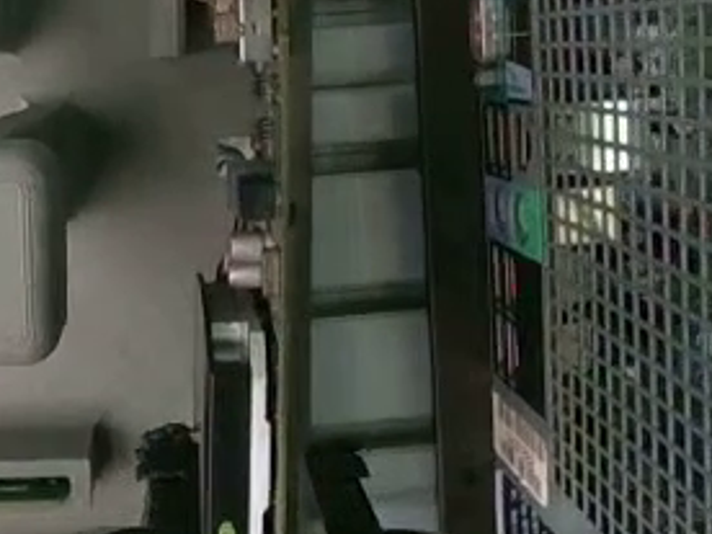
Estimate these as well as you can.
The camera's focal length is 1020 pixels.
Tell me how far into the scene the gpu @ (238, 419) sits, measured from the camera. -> around 20.4 centimetres
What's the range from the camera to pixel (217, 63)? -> around 26.4 centimetres
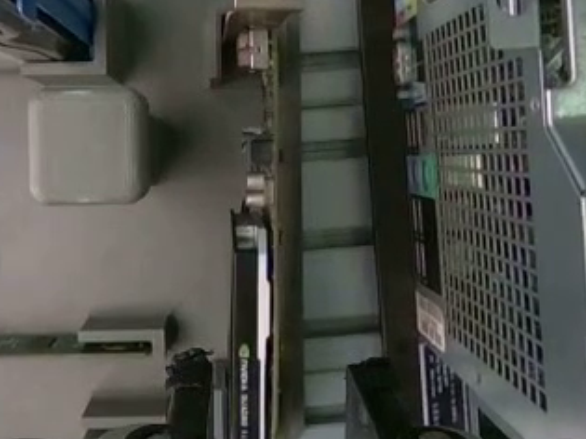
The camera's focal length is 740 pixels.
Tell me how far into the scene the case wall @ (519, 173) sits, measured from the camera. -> around 19.6 centimetres
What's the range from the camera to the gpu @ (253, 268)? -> around 24.8 centimetres
